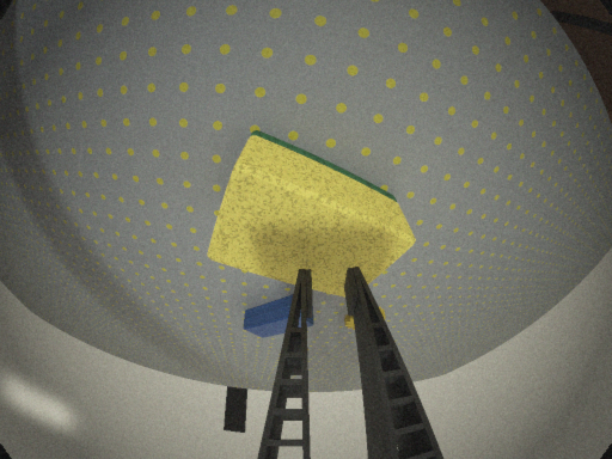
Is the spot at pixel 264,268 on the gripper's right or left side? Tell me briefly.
left
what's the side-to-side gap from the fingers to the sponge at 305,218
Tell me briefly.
From here, 0.010 meters left.
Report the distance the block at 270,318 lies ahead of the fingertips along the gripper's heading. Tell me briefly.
0.035 meters ahead.
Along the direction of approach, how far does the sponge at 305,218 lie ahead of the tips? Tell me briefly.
0.007 meters more.
